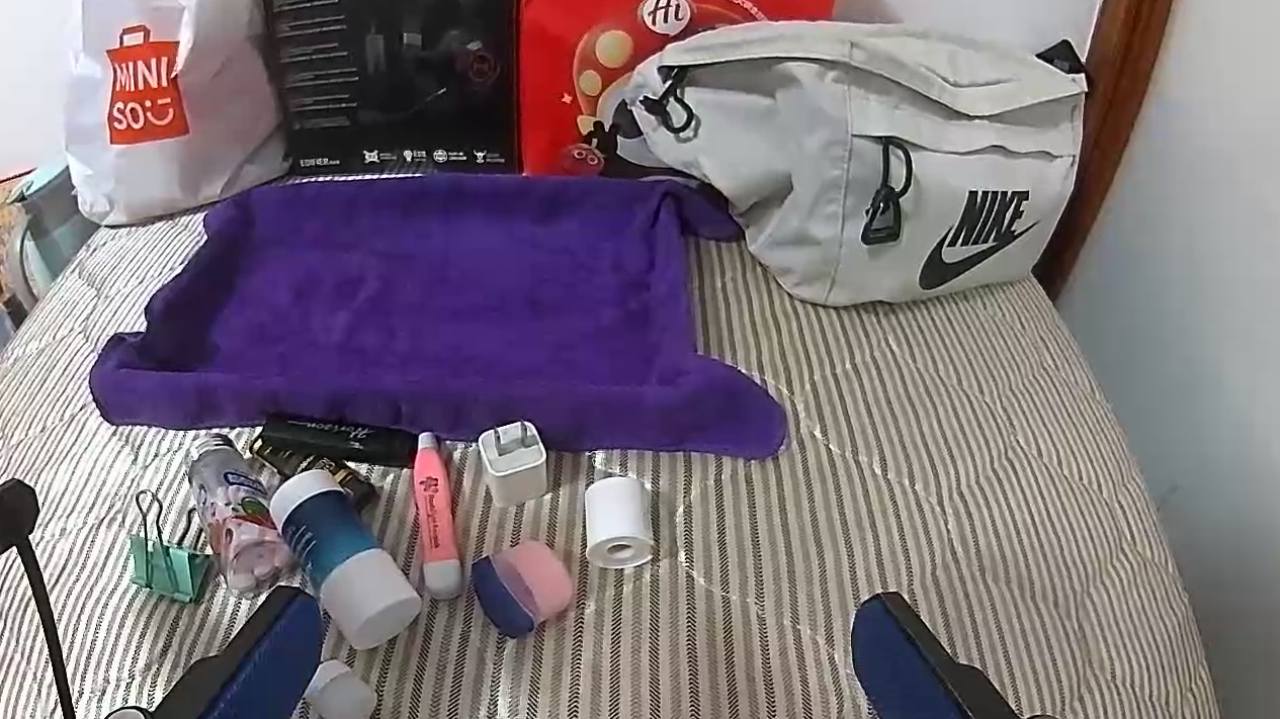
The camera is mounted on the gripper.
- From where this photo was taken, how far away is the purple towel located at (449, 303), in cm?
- roughly 37.1 cm
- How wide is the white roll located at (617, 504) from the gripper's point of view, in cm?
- roughly 2.7 cm
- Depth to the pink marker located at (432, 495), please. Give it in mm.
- roughly 275 mm
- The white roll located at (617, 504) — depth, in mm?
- roughly 259 mm
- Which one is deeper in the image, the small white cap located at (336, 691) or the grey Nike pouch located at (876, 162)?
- the grey Nike pouch
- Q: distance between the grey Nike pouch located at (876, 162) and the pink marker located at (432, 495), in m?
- roughly 0.301 m
